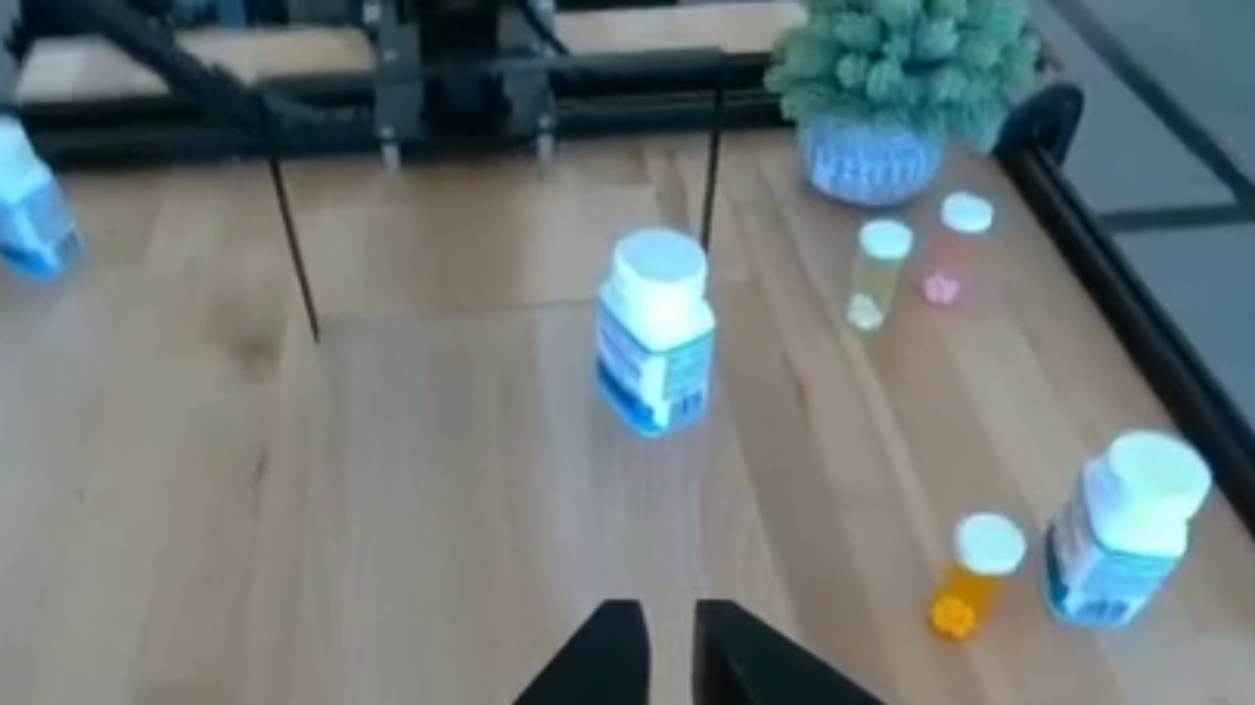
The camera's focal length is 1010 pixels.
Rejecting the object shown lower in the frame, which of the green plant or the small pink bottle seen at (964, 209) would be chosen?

the green plant

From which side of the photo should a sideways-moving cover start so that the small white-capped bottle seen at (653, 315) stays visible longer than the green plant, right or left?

right

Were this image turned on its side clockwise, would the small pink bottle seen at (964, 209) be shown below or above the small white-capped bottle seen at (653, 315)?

below

